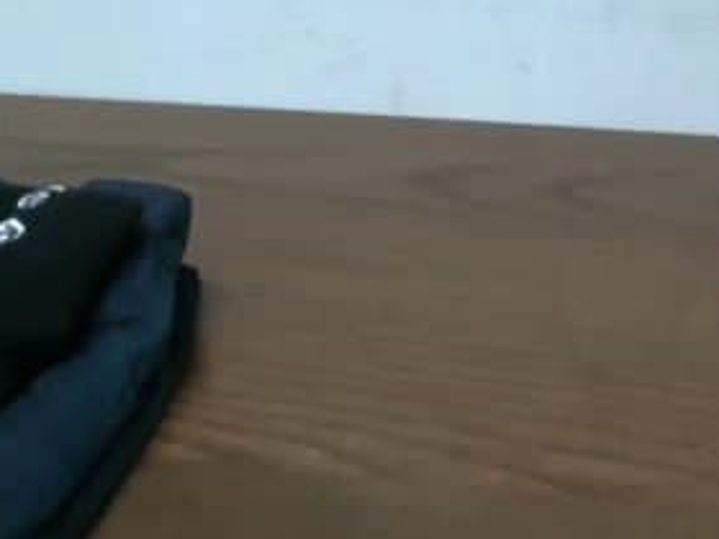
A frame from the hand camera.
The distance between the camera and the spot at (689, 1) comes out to 54 cm.
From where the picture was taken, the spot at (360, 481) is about 33 cm away.
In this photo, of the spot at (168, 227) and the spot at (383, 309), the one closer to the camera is the spot at (168, 227).
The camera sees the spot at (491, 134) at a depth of 59 cm.
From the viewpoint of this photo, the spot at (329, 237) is 48 cm away.
